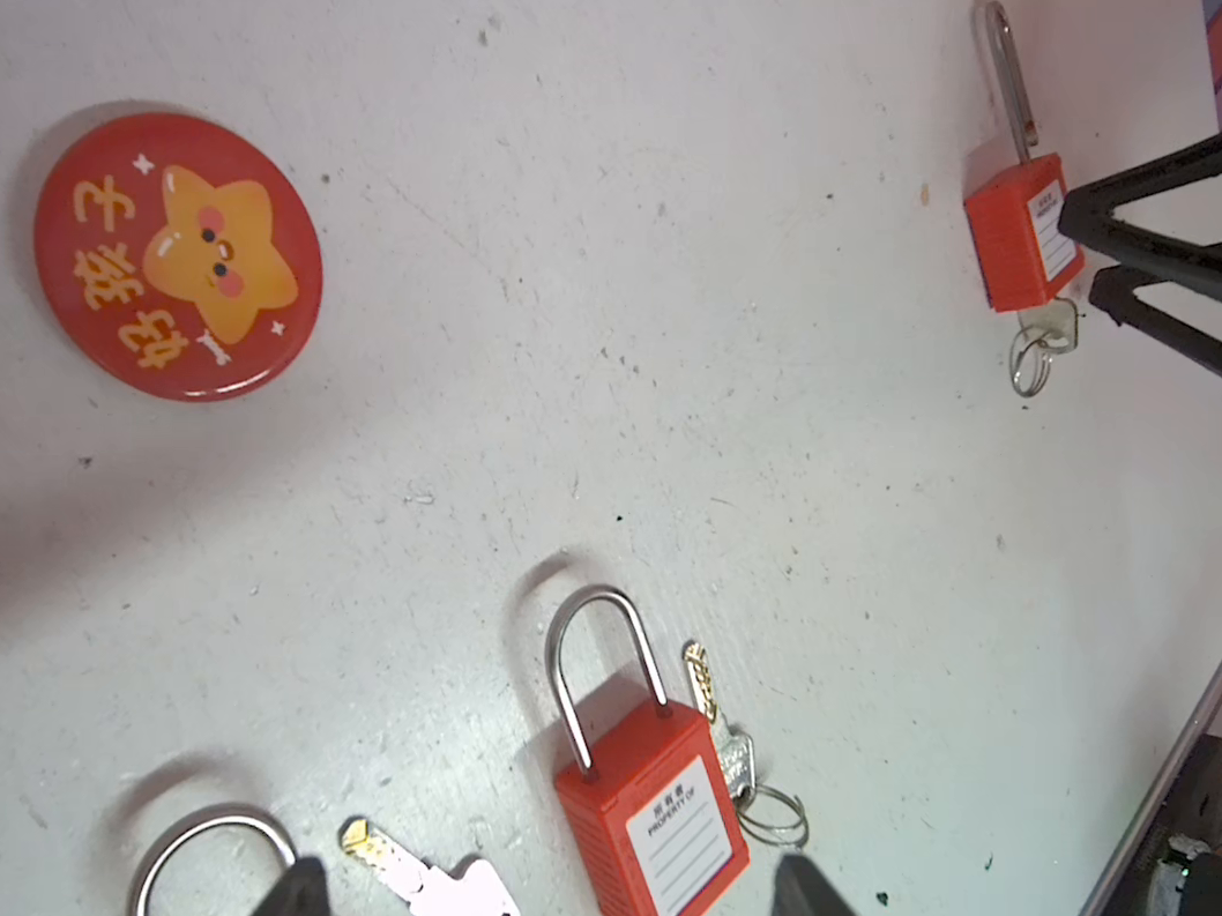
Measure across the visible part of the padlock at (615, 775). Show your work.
Physical size ≈ 4.1 cm
Edges: (559, 796), (710, 741)
Apparent size = sqrt((710 - 559)^2 + (796 - 741)^2) = 161 px
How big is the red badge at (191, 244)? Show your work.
Physical size ≈ 4.8 cm
Edges: (84, 352), (272, 164)
Apparent size = sqrt((272 - 84)^2 + (352 - 164)^2) = 266 px
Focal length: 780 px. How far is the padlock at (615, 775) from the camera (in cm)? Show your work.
Depth = focal length * physical size / apparent size = 780 * 4.1 / 161 = 19.9 cm
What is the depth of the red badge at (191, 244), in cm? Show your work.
Depth = focal length * physical size / apparent size = 780 * 4.8 / 266 = 14.1 cm
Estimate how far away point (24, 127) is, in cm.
13.4
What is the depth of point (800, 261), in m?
0.250
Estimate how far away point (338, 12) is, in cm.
16.5
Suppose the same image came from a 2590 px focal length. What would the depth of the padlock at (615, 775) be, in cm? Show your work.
Depth = focal length * physical size / apparent size = 2590 * 4.1 / 161 = 66.0 cm
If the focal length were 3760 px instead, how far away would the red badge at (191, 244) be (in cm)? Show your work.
Depth = focal length * physical size / apparent size = 3760 * 4.8 / 266 = 67.8 cm
